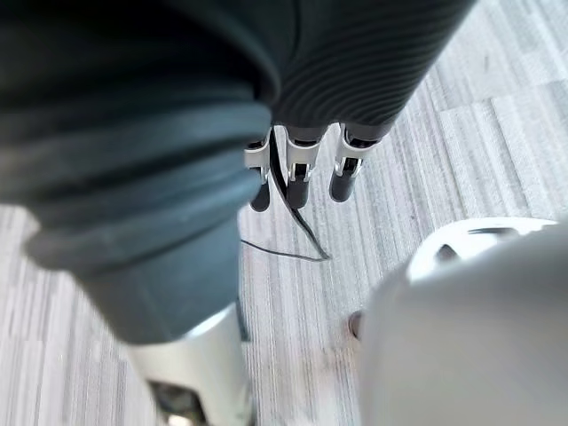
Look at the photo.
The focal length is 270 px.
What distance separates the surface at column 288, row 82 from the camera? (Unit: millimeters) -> Somewhere near 66 mm.
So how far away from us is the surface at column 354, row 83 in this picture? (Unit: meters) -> 0.070 m.
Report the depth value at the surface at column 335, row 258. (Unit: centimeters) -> About 55.5 cm.
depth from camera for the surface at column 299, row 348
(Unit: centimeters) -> 53.3 cm or so.
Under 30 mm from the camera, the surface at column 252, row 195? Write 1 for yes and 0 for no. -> 0
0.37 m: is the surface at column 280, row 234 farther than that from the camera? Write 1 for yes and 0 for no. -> 1
